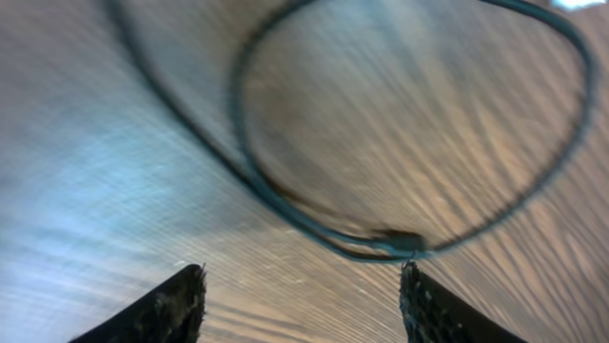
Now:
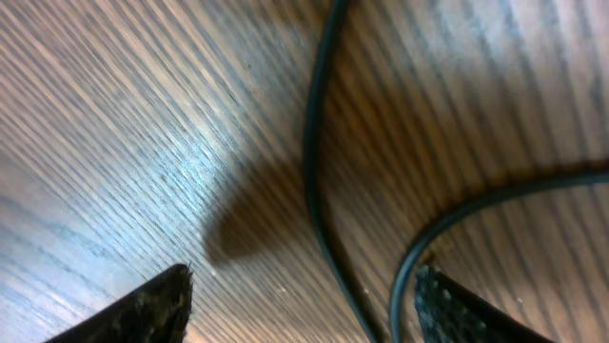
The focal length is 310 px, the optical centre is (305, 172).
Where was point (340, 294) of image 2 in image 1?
[203, 150]
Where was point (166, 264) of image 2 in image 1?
[55, 169]
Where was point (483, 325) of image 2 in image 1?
on the gripper
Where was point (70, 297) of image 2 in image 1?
out of view
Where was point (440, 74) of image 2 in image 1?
out of view
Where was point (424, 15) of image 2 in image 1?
out of view
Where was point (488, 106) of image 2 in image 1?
out of view
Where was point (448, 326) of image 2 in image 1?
on the gripper
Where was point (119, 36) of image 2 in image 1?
out of view
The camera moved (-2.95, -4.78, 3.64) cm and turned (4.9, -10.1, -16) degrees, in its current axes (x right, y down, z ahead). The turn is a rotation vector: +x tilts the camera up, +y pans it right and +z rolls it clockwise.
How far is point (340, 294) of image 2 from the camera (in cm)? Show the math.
Match in image 1: (203, 150)
Lens distortion: small
Corrected for the turn = (203, 150) rotated by (-4.9, 10.1, 16) degrees = (266, 158)
Parallax in y = 158 - 294 = -136 px
Pixels from centre = 158 - 172 = -14 px
Depth = (focal length * move down - pixels from centre * move ahead) / parallax = (310 * (-4.78) - (-14) * 3.64) / (-136) = (-1481.8 - (-50.96)) / (-136) = -1430.84 / (-136) = 10.5 cm
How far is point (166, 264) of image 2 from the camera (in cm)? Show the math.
Match in image 1: (55, 169)
Lens distortion: small
Corrected for the turn = (55, 169) rotated by (-4.9, 10.1, 16) degrees = (141, 140)
Parallax in y = 140 - 264 = -124 px
Pixels from centre = 140 - 172 = -32 px
Depth = (focal length * move down - pixels from centre * move ahead) / parallax = (310 * (-4.78) - (-32) * 3.64) / (-124) = (-1481.8 - (-116.48)) / (-124) = -1365.32 / (-124) = 11.0 cm
